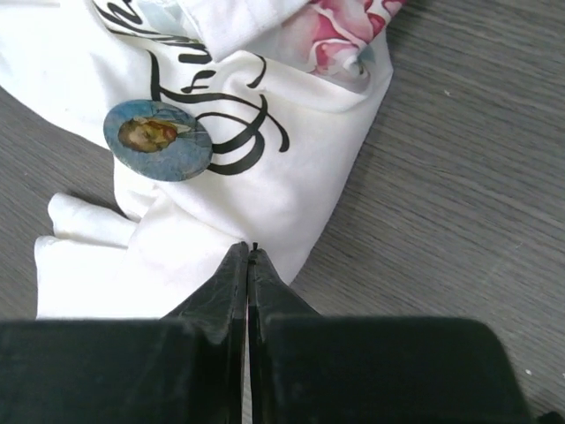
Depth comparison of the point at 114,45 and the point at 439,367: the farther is the point at 114,45.
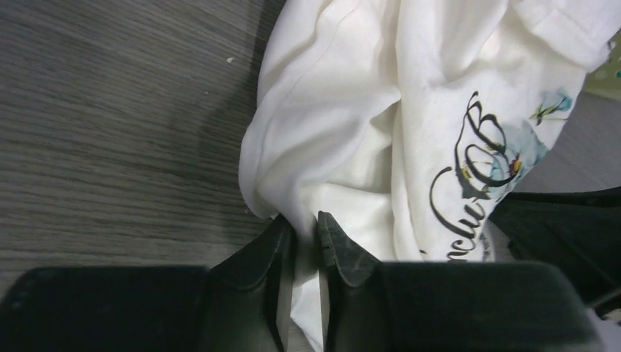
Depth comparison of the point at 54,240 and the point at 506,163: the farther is the point at 506,163.
